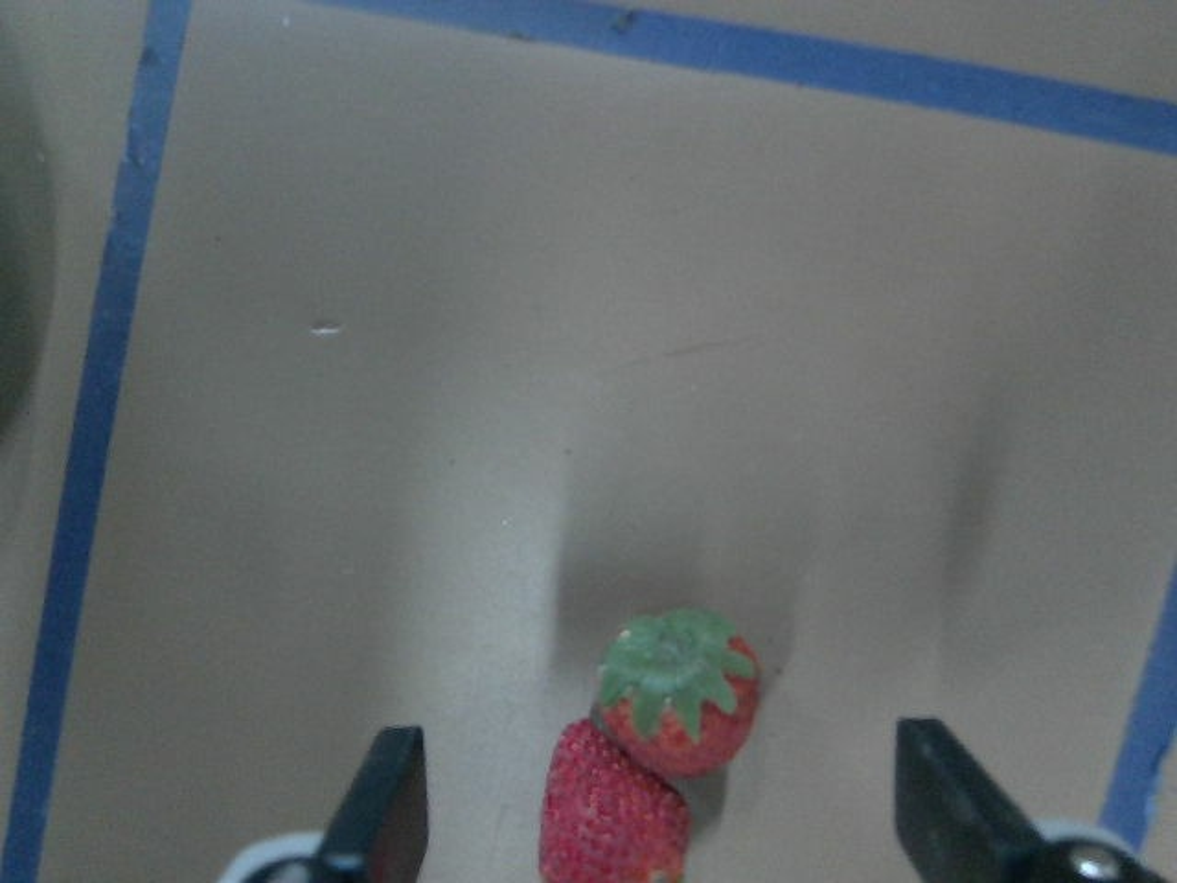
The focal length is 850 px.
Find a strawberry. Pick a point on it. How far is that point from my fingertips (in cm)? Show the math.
Where the fingertips would meet: pixel (656, 752), depth ≈ 16.0 cm
Strawberry: pixel (615, 826), depth ≈ 15.7 cm
Ahead = object depth − fingertip depth = 15.7 − 16.0 = -0.3 cm
Right of the fingertips ≈ -0.8 cm
Down from the fingertips ≈ 1.3 cm
Distance = √(ahead² + right² + down²) = √((-0.3)² + (-0.8)² + 1.3²) = 1.6 cm
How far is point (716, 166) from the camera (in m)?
0.173
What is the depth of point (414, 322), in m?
0.180
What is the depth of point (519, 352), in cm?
17.8
